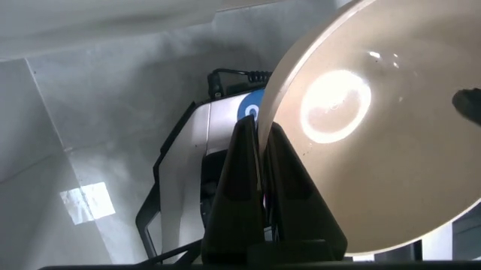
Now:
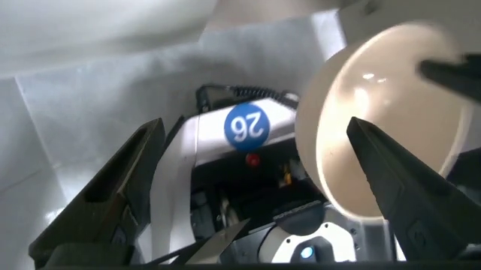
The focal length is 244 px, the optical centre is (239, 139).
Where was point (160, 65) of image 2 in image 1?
[171, 47]
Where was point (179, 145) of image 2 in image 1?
[190, 133]
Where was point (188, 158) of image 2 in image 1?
[199, 146]
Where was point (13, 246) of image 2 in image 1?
[27, 228]
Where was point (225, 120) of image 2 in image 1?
[238, 107]
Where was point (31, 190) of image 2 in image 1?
[43, 174]
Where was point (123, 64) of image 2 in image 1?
[133, 45]
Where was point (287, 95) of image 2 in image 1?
hidden
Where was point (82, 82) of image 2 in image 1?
[91, 65]
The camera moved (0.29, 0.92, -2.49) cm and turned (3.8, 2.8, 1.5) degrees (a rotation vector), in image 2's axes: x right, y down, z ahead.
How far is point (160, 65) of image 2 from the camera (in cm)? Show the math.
Match in image 1: (171, 47)
Lens distortion: small
Corrected for the turn = (171, 47) rotated by (-3.8, -2.8, -1.5) degrees = (157, 66)
Disparity in x = 157 - 160 = -3 px, too small to triangulate
Estimated depth ≈ 62.3 cm
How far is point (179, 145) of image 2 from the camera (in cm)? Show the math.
Match in image 1: (190, 133)
Lens distortion: small
Corrected for the turn = (190, 133) rotated by (-3.8, -2.8, -1.5) degrees = (177, 151)
Disparity in y = 151 - 145 = 6 px, too small to triangulate
Estimated depth ≈ 45.7 cm
